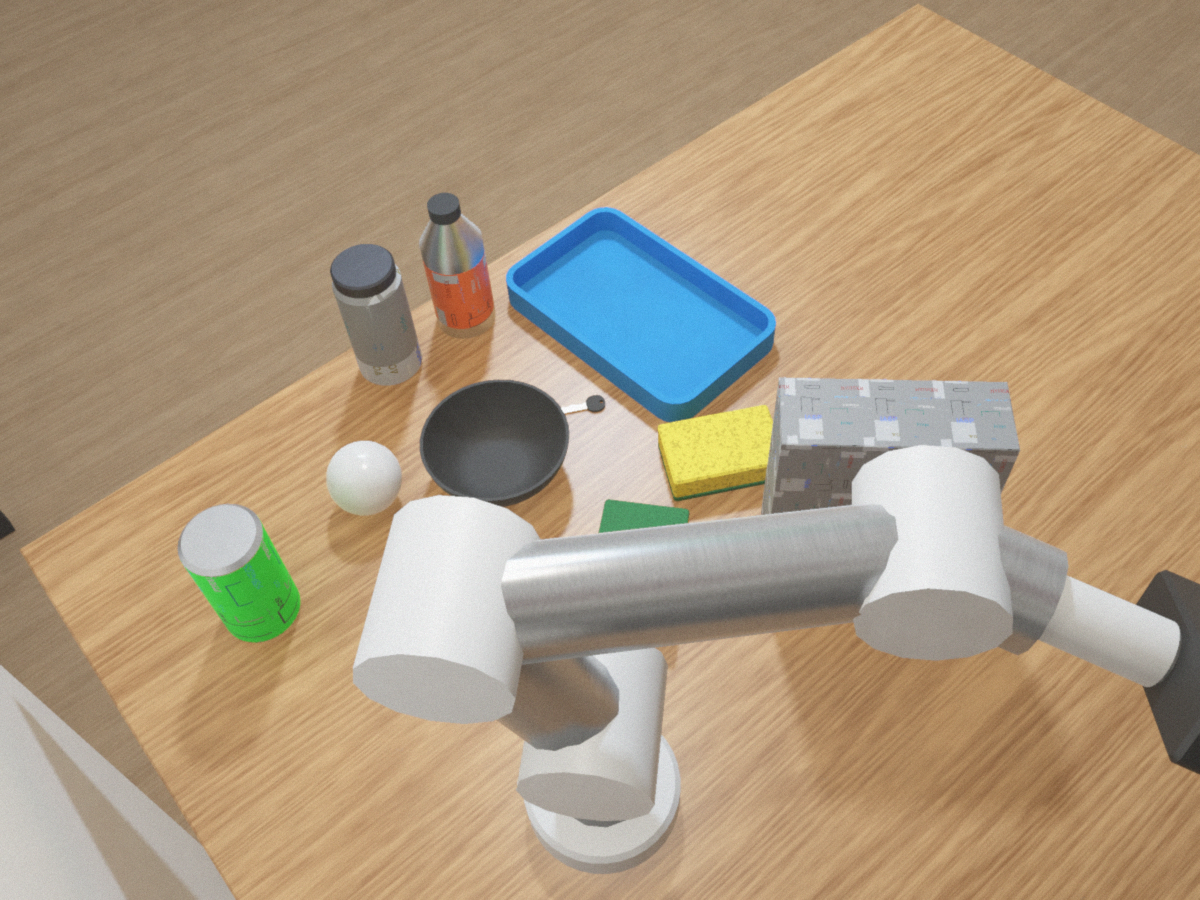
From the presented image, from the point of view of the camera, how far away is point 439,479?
100.6 cm

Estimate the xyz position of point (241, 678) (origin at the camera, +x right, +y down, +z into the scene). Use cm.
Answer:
(-29.8, 19.0, 93.5)

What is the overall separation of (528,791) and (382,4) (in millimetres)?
2872

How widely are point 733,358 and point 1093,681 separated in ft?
1.38

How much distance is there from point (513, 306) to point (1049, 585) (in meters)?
0.67

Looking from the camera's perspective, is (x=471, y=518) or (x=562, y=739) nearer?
(x=471, y=518)

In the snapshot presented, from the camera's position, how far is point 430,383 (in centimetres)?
111.2

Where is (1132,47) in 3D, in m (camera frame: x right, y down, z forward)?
(1.359, -1.027, 2.870)

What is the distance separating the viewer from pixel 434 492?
103.5 cm

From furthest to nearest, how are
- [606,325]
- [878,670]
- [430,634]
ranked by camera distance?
1. [606,325]
2. [878,670]
3. [430,634]

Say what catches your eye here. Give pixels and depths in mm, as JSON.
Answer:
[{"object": "bowl", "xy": [495, 441], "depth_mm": 1061}, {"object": "sponge", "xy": [716, 452], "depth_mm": 1009}]

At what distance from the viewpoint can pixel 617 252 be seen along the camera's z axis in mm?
1202

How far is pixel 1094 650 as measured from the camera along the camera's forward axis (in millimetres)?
652

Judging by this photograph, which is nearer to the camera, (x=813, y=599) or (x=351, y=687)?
(x=813, y=599)

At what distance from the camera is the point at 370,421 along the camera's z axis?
3.567 feet

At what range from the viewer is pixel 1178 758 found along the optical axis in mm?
603

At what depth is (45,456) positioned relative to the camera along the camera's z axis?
2259 mm

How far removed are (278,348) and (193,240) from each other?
1.398 ft
